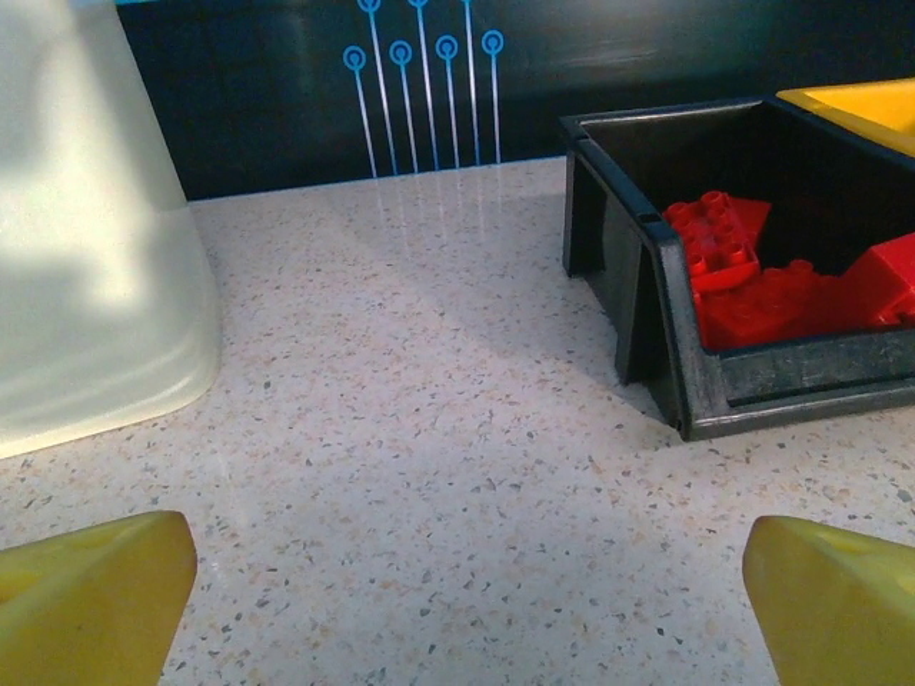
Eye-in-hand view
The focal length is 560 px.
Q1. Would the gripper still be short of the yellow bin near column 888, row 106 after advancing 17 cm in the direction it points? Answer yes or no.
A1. Yes.

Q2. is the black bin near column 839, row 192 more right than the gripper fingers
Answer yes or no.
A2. Yes.

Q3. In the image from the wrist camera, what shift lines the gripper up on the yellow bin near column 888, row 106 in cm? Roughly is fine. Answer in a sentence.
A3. Along its own axes, the gripper should go toward the yellow bin near column 888, row 106 by 23 cm right and 5 cm up.

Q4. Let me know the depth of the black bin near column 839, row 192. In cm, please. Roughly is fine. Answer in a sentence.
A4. The z-distance from the camera to the black bin near column 839, row 192 is 24 cm.

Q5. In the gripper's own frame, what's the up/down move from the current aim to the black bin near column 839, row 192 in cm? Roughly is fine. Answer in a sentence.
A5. To line the gripper up with the black bin near column 839, row 192 in its own frame, it must move 2 cm up.

